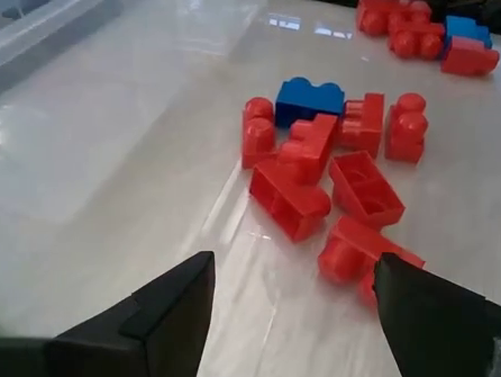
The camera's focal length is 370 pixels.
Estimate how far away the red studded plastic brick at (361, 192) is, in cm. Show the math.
Actual size ≈ 6.7 cm
Edges: (335, 156), (384, 225)
Size in the image = √((384 − 335)² + (225 − 156)²) = 85 px
Distance from the camera = focal length × actual size / size in the image = 370 × 6.7 / 85 = 29.2 cm
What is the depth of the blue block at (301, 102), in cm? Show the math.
Actual size ≈ 6.4 cm
Edges: (276, 102), (343, 102)
Size in the image = 343 − 276 = 67 px
Distance from the camera = focal length × actual size / size in the image = 370 × 6.4 / 67 = 35.3 cm
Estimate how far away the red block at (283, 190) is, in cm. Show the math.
Actual size ≈ 6.7 cm
Edges: (257, 164), (318, 226)
Size in the image = √((318 − 257)² + (226 − 164)²) = 87 px
Distance from the camera = focal length × actual size / size in the image = 370 × 6.7 / 87 = 28.5 cm
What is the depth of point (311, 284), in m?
0.262
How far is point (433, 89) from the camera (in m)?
0.429
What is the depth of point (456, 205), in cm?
31.4
